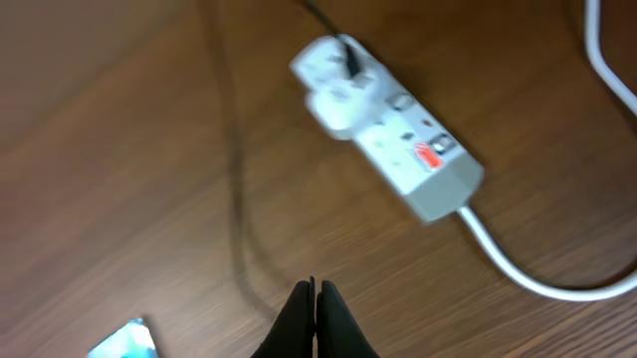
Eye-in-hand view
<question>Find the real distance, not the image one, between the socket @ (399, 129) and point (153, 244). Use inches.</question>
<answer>11.2 inches</answer>
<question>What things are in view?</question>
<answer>A white power strip with a plug in it, white and dark cables, a small pale blue and white object, and black gripper tips on a brown wooden surface.</answer>
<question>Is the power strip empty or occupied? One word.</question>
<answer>Occupied</answer>
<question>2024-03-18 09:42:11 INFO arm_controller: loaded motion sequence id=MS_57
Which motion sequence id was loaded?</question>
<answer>The id was MS_57.</answer>
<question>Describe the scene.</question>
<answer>The camera looks down at a brown, wood-like surface with a white power strip lying across it. Cables run over the surface, and a small pale object sits near the lower left corner. Dark gripper tips show at the bottom edge.</answer>
